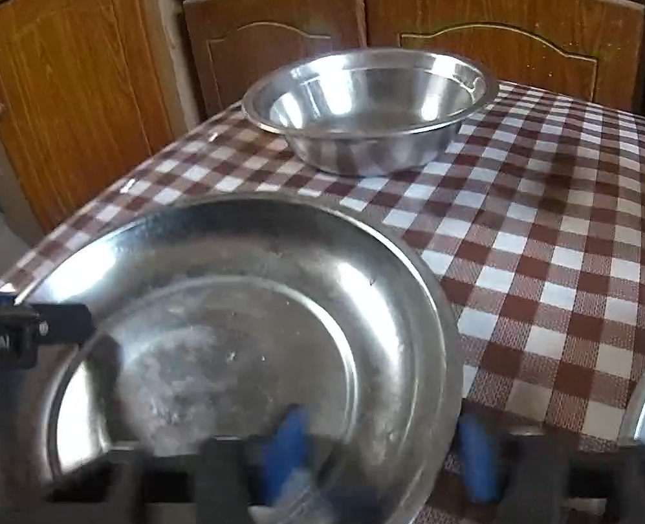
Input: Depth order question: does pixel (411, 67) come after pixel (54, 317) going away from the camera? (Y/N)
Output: Y
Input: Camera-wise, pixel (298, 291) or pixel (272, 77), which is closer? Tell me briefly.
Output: Should be pixel (298, 291).
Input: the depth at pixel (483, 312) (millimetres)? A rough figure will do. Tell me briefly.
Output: 204mm or so.
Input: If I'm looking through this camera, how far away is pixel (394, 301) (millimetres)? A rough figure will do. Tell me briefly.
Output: Its depth is about 189mm.
